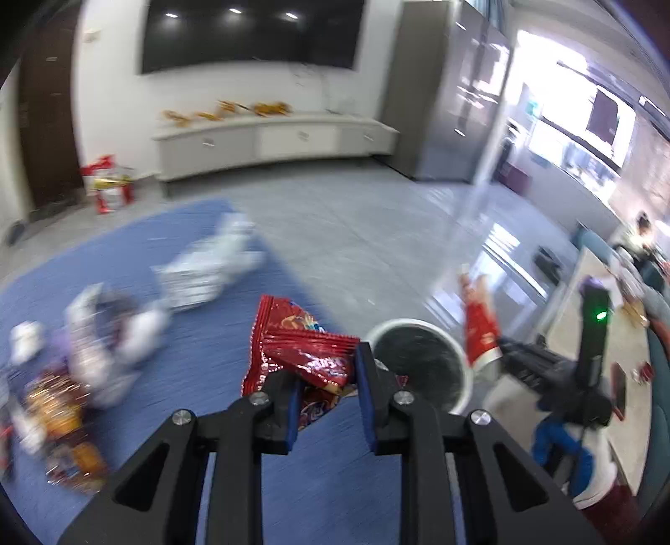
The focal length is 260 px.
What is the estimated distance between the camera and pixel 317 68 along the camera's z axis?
140.1 centimetres

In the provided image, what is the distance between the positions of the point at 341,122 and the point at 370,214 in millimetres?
786

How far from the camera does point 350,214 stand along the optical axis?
1357 millimetres

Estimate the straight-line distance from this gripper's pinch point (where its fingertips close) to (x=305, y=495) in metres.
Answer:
0.132

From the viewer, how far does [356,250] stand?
1.133m

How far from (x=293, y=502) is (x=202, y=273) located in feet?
0.786

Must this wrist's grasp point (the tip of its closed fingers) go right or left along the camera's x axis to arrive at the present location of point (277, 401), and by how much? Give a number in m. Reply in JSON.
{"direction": "left", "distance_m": 0.018}

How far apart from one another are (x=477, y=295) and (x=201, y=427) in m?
0.280

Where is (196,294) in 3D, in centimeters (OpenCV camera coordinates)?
(-14.4, 1.2, 24.9)

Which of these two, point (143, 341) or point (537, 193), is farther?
point (537, 193)

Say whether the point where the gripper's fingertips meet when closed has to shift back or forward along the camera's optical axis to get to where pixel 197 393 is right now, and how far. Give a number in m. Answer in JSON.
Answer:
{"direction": "forward", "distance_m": 0.060}

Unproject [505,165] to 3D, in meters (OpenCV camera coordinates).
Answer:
(2.357, -1.576, 2.618)

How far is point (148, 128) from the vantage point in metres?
1.080

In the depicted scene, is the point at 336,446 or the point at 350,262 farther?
the point at 350,262

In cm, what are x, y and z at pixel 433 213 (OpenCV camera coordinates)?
(67.7, -46.0, 157.0)

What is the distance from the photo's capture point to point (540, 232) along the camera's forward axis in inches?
76.34

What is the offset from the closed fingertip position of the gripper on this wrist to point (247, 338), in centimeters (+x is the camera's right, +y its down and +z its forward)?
(-8.2, 2.0, 10.9)

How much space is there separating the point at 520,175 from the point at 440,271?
294.5cm

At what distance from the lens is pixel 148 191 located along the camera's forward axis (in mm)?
1328

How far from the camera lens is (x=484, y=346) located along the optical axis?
0.218m

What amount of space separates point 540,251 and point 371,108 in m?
1.825

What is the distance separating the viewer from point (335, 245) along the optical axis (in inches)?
44.60

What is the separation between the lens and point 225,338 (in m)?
0.234

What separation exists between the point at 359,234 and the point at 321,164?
96.1 centimetres

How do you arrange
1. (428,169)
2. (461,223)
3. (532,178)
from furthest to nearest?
(532,178)
(428,169)
(461,223)

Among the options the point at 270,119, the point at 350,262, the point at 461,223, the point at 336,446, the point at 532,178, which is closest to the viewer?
the point at 336,446

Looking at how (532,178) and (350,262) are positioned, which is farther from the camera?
(532,178)
